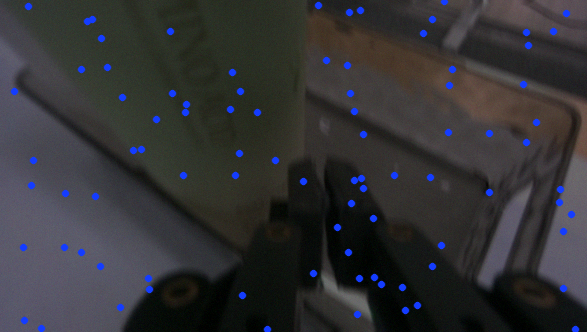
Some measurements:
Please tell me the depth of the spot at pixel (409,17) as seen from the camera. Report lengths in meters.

1.356

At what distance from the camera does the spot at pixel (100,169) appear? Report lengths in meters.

0.224

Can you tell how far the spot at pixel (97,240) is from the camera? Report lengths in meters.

0.196

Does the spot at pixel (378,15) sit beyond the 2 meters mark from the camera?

no

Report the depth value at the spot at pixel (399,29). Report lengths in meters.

1.316

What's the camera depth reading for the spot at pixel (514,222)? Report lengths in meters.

0.194

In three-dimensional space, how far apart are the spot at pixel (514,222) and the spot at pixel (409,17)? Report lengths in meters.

1.415

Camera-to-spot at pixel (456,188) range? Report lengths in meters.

0.207

